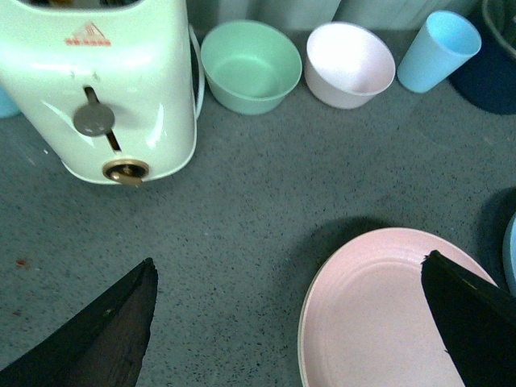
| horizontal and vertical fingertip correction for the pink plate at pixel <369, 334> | Right: 102 mm; down: 205 mm. |
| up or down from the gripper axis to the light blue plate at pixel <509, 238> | Down. |
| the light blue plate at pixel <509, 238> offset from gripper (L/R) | Right: 288 mm. |
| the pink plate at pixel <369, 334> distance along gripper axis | 129 mm. |
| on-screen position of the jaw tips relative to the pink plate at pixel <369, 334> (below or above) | Above. |
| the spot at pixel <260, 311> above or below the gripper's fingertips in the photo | Below. |
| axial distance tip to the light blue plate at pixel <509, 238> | 223 mm. |
